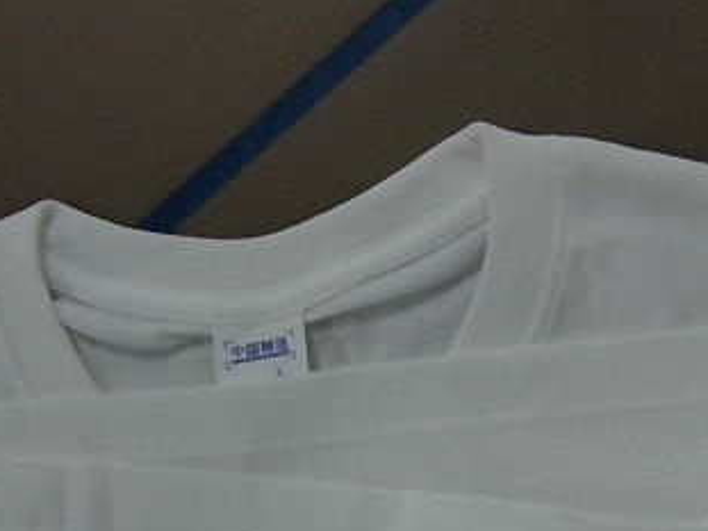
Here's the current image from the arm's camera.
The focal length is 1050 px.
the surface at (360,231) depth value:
33 cm
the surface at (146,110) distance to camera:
36 cm
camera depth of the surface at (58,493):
35 cm
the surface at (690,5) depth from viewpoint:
32 cm
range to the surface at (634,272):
32 cm
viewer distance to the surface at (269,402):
34 cm
